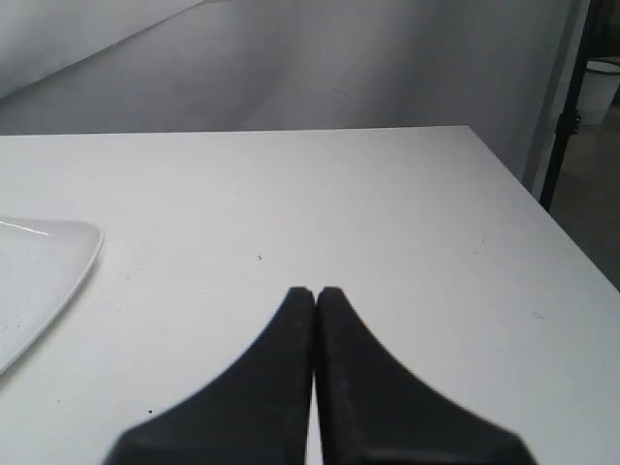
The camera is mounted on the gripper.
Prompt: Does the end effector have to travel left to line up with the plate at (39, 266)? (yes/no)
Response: Yes

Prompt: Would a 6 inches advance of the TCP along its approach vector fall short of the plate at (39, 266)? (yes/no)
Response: Yes

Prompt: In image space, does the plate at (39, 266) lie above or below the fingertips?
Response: Above

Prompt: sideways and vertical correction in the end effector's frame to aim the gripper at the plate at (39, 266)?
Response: Left: 9.0 inches and down: 4.5 inches

